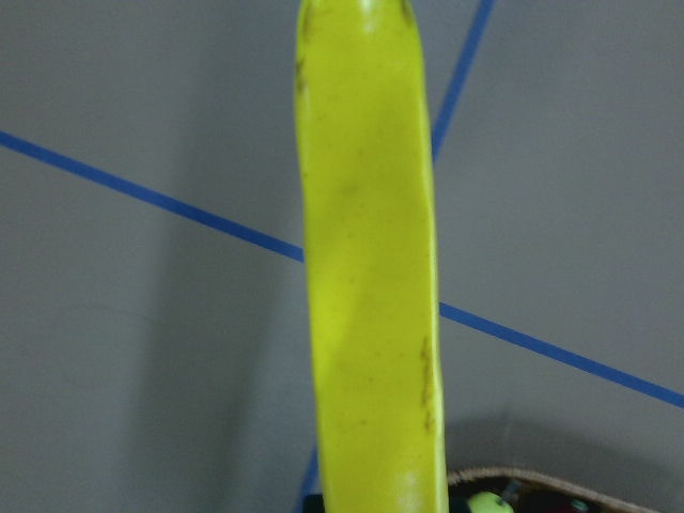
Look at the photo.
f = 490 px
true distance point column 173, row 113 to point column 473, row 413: 33 centimetres
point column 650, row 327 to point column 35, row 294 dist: 48 centimetres
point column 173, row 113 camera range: 37 centimetres
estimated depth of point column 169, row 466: 40 centimetres
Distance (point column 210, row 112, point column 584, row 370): 35 centimetres
